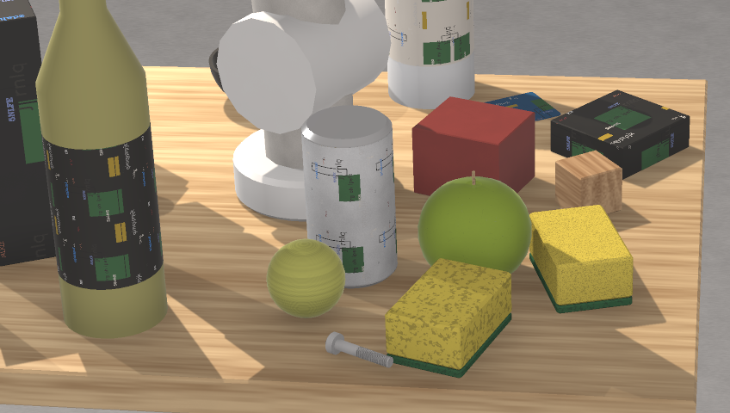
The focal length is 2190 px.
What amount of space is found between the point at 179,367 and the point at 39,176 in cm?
21.4

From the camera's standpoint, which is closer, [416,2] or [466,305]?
[466,305]

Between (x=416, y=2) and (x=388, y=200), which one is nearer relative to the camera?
(x=388, y=200)

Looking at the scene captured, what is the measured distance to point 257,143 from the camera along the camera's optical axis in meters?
1.760

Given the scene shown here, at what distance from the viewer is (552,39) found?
3610 mm

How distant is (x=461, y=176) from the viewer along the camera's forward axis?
5.635ft

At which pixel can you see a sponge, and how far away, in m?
(448, 317), 1.492 m

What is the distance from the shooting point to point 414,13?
6.070 feet

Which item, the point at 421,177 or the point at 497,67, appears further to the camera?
the point at 497,67

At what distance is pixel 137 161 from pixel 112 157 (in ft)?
0.070

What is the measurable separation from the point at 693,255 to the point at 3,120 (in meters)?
0.522

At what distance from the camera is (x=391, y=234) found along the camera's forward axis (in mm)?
1608

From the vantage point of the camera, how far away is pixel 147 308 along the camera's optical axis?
156.5 cm

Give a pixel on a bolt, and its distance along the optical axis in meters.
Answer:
[340,345], 1.522 meters

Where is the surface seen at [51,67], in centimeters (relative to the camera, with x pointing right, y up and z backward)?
(-21.3, 9.4, -148.7)

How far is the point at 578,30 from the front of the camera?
3638mm

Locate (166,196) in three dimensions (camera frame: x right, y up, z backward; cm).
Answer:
(-16.0, 0.8, -176.0)

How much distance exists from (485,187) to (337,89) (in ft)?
0.534

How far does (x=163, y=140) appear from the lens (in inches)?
72.99
